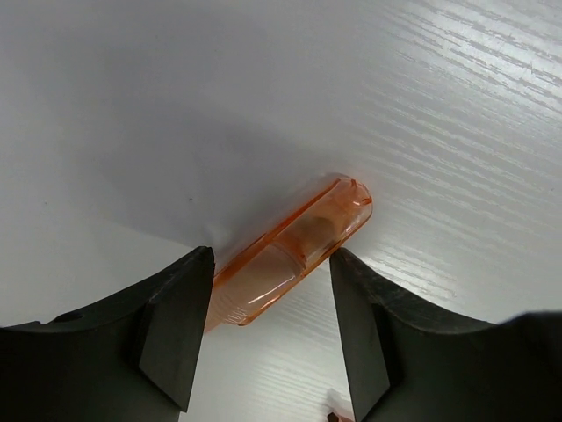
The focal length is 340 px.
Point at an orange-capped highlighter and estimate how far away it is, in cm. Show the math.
Location: (266, 270)
Edge pixels: (265, 234), (301, 278)
Size in the image = √((301 − 265)² + (278 − 234)²) = 57 px
True size ≈ 2.3 cm
Depth = focal length × true size / size in the image = 340 × 2.3 / 57 = 13.7 cm
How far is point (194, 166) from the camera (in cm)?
13.5
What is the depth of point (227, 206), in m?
0.141
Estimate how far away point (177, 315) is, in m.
0.103
